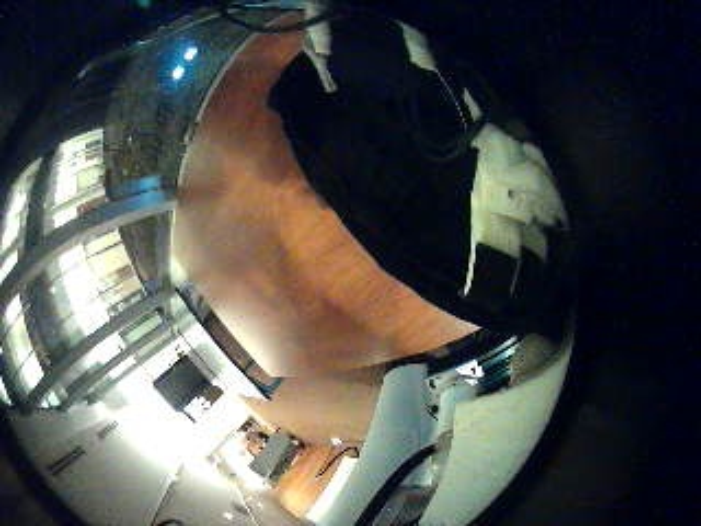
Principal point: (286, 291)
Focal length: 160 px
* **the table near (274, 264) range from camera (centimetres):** 29.5
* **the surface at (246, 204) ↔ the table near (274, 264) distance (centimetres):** 11.9
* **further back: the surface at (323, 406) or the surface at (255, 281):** surface at (323, 406)
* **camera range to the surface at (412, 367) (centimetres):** 86.9
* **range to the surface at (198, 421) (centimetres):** 450.6
